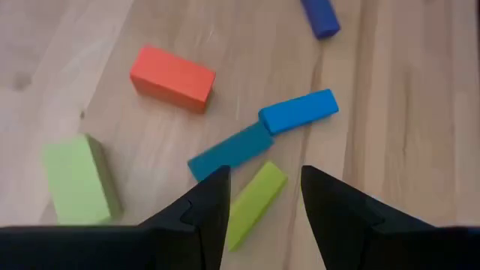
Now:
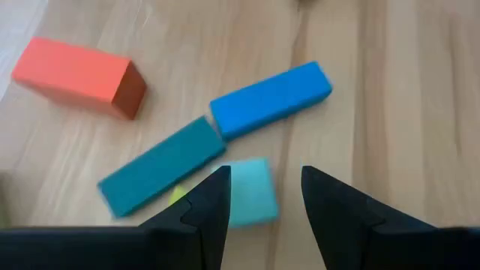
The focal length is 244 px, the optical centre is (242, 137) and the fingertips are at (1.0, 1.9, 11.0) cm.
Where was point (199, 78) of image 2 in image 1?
[249, 89]
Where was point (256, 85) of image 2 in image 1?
[292, 101]
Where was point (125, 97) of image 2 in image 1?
[206, 98]
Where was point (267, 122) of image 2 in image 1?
[295, 127]
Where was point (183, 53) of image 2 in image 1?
[237, 69]
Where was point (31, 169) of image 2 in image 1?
[125, 144]
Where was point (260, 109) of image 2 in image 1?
[294, 118]
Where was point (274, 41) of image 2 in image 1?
[301, 68]
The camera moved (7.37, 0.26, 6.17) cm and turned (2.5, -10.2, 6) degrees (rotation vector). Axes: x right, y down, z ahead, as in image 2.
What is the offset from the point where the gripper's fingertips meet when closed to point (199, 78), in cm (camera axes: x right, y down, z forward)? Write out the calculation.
Same point in image 1: (249, 89)
Lens distortion: small
Corrected for the turn = (249, 89) rotated by (-2.5, 10.2, -6) degrees = (288, 96)
Shift in x = 288 - 199 = 89 px
Pixels from centre = 288 - 242 = 46 px
Depth = (focal length × move right - pixels from centre × move ahead) / shift = (244 × 7.37 - 46 × 6.17) / 89 = (1798.28 - 283.82) / 89 = 1514.46 / 89 = 17.0 cm
Right of the camera = (x - centre x) × depth / focal length = (199 - 242) × 17.0 / 244 = -3.0 cm
Down from the camera = (y - centre y) × depth / focal length = (78 - 137) × 17.0 / 244 = -4.1 cm
Offset = (right, down, depth) - fingertips = (-3.0, -4.1, 17.0) - (1.0, 1.9, 11.0) = (-4.0, -6.0, 6.0) cm
Would closing now pinch that exact spot? no
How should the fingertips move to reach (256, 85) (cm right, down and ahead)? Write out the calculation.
Same point in image 1: (292, 101)
Lens distortion: small
Corrected for the turn = (292, 101) rotated by (-2.5, 10.2, -6) degrees = (335, 103)
Shift in x = 335 - 256 = 79 px
Pixels from centre = 335 - 242 = 93 px
Depth = (focal length × move right - pixels from centre × move ahead) / shift = (244 × 7.37 - 93 × 6.17) / 79 = (1798.28 - 573.81) / 79 = 1224.47 / 79 = 15.5 cm
Right of the camera = (x - centre x) × depth / focal length = (256 - 242) × 15.5 / 244 = 0.9 cm
Down from the camera = (y - centre y) × depth / focal length = (85 - 137) × 15.5 / 244 = -3.3 cm
Offset = (right, down, depth) - fingertips = (0.9, -3.3, 15.5) - (1.0, 1.9, 11.0) = (-0.1, -5.2, 4.5) cm
Would closing now pinch that exact spot? no
